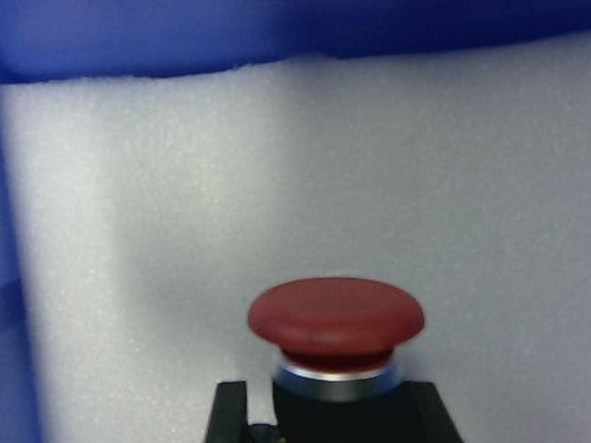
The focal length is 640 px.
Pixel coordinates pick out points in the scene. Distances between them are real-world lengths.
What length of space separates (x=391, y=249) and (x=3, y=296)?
10.3 cm

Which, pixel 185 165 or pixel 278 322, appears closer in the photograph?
pixel 278 322

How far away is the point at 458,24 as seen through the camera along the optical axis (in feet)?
0.517

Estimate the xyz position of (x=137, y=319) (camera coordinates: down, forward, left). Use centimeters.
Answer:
(2.7, 17.6, 4.3)

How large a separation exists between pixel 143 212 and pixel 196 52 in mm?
45

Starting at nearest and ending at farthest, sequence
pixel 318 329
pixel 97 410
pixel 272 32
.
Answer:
pixel 318 329
pixel 272 32
pixel 97 410

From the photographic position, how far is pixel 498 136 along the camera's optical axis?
0.167 m

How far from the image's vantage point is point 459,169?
168 mm

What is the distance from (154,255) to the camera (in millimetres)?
173

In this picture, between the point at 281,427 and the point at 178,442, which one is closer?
the point at 281,427

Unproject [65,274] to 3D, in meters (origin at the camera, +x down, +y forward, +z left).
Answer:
(0.014, 0.174, 0.063)

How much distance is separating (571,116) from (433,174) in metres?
0.038

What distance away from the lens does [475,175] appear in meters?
0.168

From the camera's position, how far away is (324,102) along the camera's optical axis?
167 millimetres

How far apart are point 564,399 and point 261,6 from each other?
0.427 feet

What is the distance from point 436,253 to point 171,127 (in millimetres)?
78

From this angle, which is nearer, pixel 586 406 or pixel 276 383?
pixel 276 383

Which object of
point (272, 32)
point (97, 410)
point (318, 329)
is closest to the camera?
point (318, 329)

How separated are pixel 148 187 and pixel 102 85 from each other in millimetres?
30

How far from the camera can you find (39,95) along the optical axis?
167mm

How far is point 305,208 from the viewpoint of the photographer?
6.73 inches

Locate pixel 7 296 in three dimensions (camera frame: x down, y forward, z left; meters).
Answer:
(0.020, 0.168, 0.076)

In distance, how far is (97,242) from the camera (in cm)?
17.3
